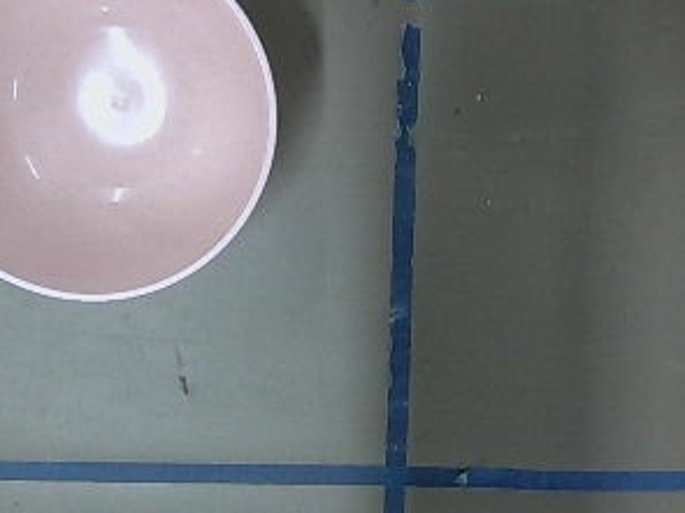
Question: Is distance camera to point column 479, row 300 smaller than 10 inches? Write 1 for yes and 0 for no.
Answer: 0

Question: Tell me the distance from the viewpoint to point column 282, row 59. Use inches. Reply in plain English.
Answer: In camera coordinates, point column 282, row 59 has a depth of 19.0 inches.

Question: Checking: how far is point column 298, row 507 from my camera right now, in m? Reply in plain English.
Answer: From where the picture was taken, point column 298, row 507 is about 0.531 meters away.

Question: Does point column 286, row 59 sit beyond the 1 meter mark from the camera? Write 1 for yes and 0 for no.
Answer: 0

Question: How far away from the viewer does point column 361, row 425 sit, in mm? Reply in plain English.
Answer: Point column 361, row 425 sits 523 millimeters from the camera.

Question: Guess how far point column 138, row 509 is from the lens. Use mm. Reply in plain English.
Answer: Looking through the camera, point column 138, row 509 is about 530 millimeters away.

